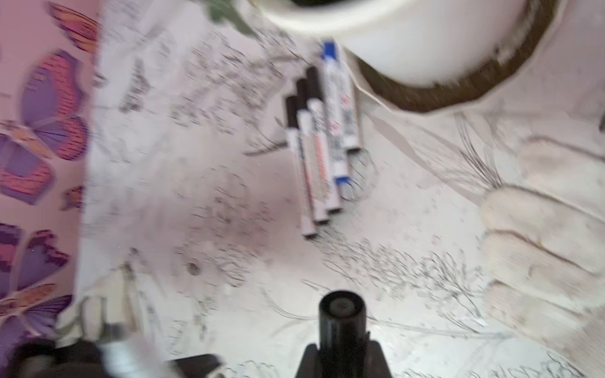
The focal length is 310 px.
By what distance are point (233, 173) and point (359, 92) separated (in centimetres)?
17.4

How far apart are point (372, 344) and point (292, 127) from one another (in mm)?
246

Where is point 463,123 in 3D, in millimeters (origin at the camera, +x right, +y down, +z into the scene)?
(123, -47, 225)

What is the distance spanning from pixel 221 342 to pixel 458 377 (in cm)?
26.4

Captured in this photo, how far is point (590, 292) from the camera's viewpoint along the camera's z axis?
0.551 ft

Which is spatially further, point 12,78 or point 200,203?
point 12,78

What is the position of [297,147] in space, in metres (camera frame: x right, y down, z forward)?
(-0.003, -0.038, 0.307)

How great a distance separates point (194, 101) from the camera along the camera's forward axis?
427mm

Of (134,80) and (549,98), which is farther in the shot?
(134,80)

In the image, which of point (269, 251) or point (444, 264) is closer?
point (444, 264)

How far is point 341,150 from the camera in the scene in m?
0.28

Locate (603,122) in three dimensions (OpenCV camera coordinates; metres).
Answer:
(0.189, -0.039, 0.175)

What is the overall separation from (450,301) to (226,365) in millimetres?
269

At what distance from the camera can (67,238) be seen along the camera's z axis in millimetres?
673

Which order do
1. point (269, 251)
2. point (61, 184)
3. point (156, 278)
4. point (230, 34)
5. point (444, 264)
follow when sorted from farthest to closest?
point (61, 184) > point (156, 278) > point (230, 34) > point (269, 251) > point (444, 264)

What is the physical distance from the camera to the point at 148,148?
0.49m

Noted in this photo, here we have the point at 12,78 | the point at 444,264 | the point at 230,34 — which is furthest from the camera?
the point at 12,78

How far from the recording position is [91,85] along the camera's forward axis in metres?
0.66

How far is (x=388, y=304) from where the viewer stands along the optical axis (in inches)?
10.18

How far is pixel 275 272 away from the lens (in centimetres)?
33.6

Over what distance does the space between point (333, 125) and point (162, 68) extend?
31.6cm

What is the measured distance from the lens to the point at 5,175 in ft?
1.93

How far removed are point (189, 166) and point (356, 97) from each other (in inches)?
9.80
